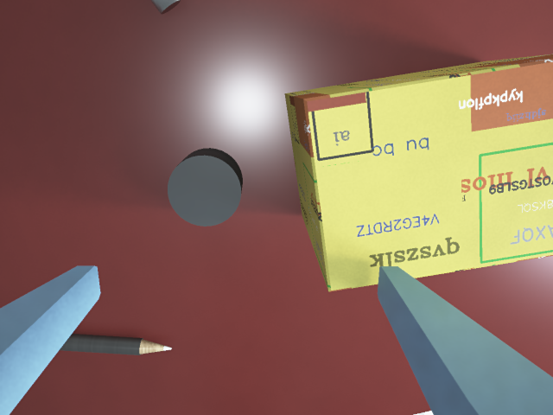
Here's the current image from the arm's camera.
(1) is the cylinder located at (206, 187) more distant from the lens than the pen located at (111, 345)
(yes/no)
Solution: No.
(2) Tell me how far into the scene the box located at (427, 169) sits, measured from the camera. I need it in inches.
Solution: 4.8 in.
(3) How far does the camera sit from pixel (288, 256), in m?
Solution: 0.217 m.
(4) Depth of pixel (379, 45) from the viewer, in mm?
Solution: 189 mm.
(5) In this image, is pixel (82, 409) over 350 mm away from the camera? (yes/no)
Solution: No.
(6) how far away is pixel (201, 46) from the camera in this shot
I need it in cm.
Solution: 18.6 cm.
